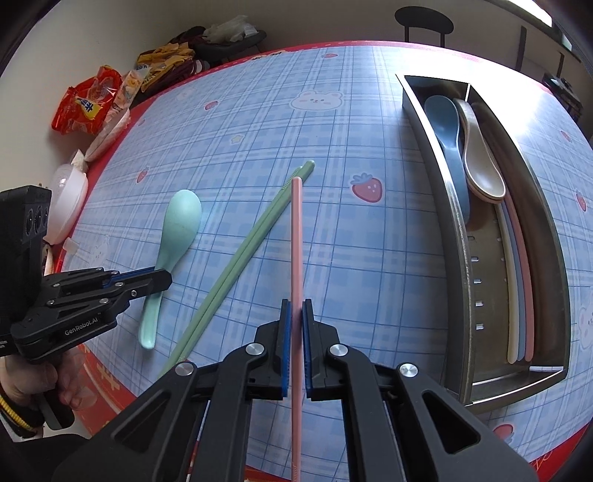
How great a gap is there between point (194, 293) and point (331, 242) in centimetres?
11.9

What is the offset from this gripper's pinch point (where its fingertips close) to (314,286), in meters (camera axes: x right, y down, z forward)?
(0.013, -0.010, 0.023)

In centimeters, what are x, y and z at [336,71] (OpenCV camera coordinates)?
(6.2, -26.0, 26.2)

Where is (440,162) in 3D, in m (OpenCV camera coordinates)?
(0.094, -0.054, 0.118)

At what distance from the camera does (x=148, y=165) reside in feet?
0.959

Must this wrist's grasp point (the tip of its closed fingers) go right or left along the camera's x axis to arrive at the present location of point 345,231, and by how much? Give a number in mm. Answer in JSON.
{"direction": "right", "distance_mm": 36}

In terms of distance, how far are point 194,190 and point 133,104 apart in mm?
773

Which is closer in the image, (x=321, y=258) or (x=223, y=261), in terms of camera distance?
(x=321, y=258)

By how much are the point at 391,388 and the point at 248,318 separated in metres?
0.113

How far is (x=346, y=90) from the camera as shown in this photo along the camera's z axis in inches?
9.18

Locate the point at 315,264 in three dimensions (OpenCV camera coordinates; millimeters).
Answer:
(15, 12, 158)

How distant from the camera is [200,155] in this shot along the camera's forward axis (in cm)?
25.1

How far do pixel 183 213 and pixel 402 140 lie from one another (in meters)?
0.208

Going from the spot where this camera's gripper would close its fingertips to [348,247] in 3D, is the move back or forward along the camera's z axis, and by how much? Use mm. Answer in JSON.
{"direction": "forward", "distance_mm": 28}

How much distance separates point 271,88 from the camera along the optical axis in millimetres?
279

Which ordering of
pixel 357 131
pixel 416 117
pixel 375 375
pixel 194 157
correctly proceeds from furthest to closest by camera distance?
1. pixel 194 157
2. pixel 357 131
3. pixel 416 117
4. pixel 375 375

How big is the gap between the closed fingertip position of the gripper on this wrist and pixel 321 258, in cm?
4.5

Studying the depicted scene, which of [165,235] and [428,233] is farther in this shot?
[165,235]

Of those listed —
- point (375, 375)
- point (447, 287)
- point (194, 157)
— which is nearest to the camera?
point (375, 375)

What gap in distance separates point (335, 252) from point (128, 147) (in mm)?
498

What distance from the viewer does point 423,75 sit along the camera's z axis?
0.525 feet

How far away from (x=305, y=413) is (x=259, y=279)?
3.97 inches

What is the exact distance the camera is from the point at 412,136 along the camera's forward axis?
7.10 inches

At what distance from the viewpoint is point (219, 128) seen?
266mm

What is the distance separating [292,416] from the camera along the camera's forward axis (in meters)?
0.108

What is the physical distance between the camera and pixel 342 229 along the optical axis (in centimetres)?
16.3
